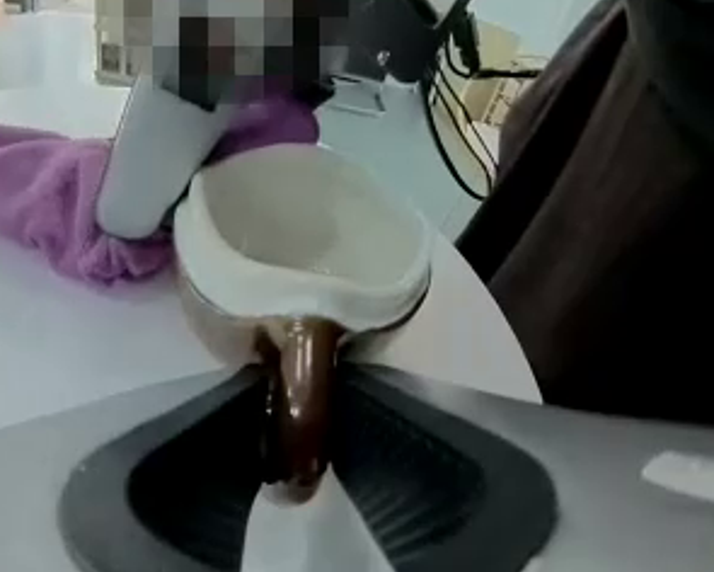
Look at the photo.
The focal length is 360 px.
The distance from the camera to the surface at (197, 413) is 3.0 inches.
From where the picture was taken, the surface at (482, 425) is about 3.0 inches away.
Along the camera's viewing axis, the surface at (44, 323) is 5.1 inches out.
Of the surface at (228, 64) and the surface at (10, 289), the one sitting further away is the surface at (10, 289).
